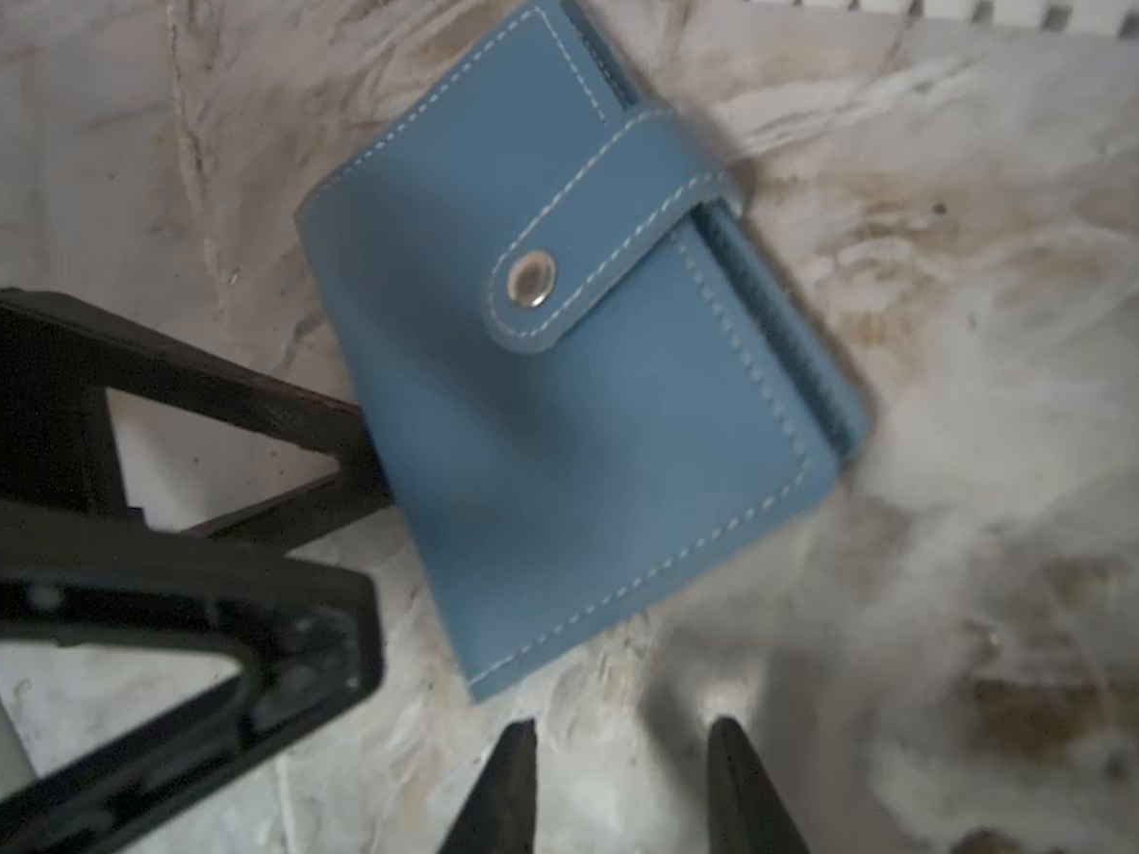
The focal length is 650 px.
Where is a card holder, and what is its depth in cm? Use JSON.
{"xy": [569, 375], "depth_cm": 11.0}
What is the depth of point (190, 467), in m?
0.179
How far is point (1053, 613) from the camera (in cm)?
8.8
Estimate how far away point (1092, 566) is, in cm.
8.6
